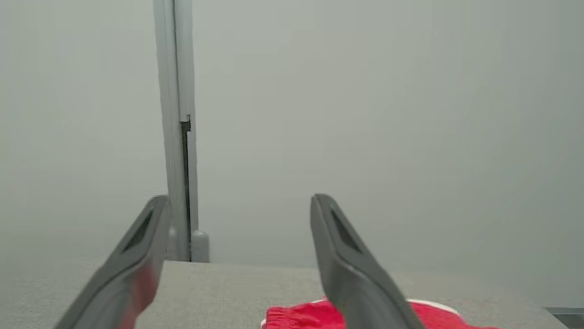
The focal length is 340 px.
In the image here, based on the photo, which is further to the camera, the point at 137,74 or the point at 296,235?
the point at 296,235

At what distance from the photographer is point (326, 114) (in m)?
0.707

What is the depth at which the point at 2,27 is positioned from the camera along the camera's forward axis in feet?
1.954

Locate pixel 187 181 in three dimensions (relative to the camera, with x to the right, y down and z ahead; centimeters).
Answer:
(-23.6, 3.7, 74.5)

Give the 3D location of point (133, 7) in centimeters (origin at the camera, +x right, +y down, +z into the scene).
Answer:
(-29.7, -29.7, 61.3)

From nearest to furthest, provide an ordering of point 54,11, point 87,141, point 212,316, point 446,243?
point 212,316 → point 54,11 → point 87,141 → point 446,243

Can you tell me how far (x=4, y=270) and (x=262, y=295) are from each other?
1.081 feet

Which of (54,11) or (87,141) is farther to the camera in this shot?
(87,141)

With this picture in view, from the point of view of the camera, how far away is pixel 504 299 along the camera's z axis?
45.5 cm

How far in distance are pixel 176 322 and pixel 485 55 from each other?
695mm

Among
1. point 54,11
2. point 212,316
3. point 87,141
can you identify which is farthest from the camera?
point 87,141

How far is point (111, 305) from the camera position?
0.211ft

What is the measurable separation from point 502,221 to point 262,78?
0.597m

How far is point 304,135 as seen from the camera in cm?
71.6

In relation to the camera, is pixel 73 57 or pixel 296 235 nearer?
pixel 73 57

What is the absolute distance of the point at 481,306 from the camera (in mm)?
429

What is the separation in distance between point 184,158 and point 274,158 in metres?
0.197

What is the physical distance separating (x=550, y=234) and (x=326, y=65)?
0.615m

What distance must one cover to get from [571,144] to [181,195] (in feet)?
2.636

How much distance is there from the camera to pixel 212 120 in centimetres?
69.1

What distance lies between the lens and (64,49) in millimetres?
622

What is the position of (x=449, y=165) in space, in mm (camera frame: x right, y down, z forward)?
(314, 4, 760)

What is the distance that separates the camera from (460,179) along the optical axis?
77.2 cm
